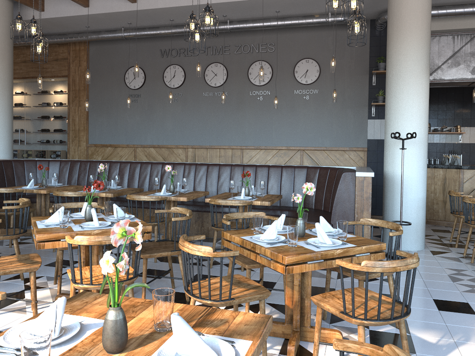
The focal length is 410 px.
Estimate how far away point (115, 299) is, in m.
1.21
